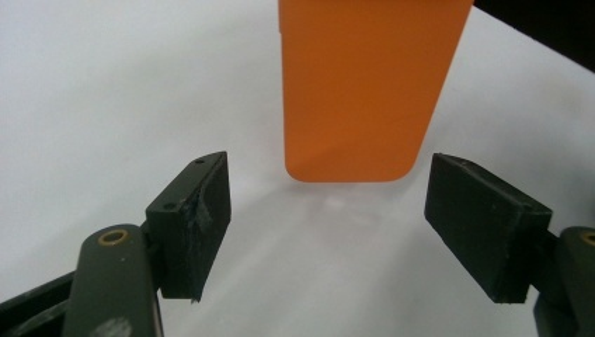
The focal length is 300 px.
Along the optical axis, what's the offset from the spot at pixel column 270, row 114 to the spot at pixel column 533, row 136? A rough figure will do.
2 inches
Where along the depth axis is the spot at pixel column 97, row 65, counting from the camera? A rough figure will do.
9 inches
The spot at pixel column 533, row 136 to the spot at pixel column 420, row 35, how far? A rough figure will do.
9 inches
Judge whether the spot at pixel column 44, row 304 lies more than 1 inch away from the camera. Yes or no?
Yes
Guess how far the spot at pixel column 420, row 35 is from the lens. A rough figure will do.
5 inches
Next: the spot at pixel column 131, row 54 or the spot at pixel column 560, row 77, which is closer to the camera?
The spot at pixel column 131, row 54
